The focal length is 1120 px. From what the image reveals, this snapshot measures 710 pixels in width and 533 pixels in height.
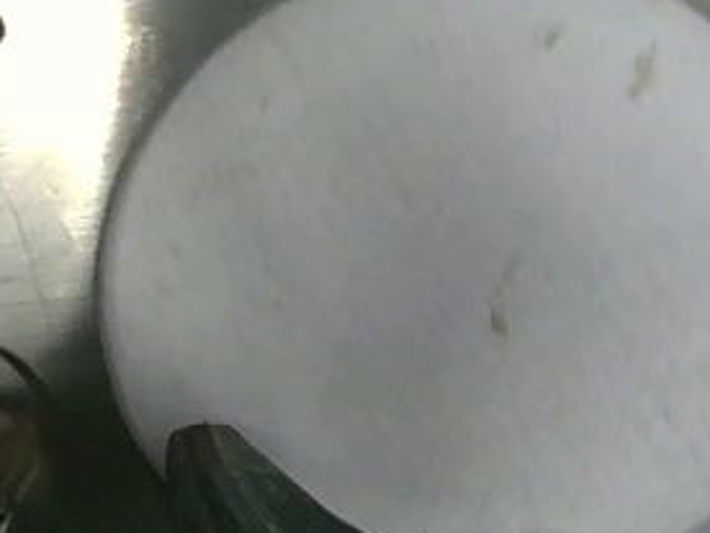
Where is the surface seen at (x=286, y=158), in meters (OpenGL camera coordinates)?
(-0.009, 0.013, -0.137)

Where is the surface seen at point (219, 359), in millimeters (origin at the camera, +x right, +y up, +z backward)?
(-18, -12, -145)

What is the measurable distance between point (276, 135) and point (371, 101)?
0.038 feet

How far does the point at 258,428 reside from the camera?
0.486ft

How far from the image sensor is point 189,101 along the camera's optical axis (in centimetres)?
13.5

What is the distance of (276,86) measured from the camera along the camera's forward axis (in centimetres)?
13.4

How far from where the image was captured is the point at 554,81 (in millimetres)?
134

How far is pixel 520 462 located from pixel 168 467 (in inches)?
1.73

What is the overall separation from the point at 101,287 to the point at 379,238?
3.5 centimetres

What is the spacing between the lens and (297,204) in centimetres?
13.9

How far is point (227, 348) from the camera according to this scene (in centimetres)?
14.5

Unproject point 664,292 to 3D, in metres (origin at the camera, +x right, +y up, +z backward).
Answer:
(0.034, -0.003, -0.141)

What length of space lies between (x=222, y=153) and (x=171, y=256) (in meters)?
0.015

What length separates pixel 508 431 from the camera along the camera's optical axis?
0.147 metres

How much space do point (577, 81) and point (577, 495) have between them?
0.170ft

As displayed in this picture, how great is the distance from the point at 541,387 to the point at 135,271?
2.04 inches

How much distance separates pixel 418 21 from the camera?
0.433ft

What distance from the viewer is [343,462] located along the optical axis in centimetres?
14.9
